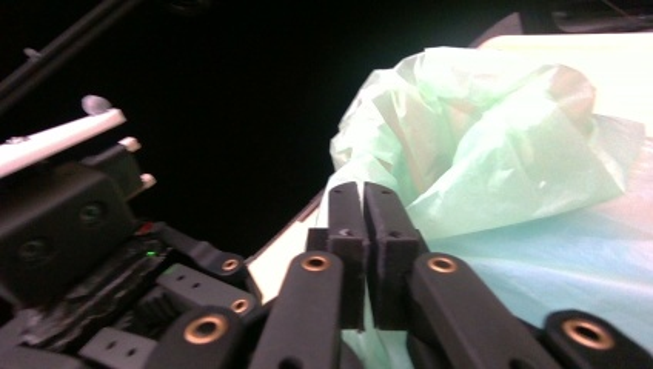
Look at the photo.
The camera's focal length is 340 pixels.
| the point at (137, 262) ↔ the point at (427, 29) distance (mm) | 1272 |
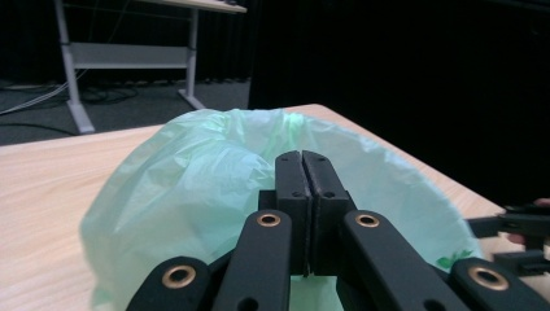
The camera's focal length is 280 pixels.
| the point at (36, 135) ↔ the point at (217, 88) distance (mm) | 1401 |
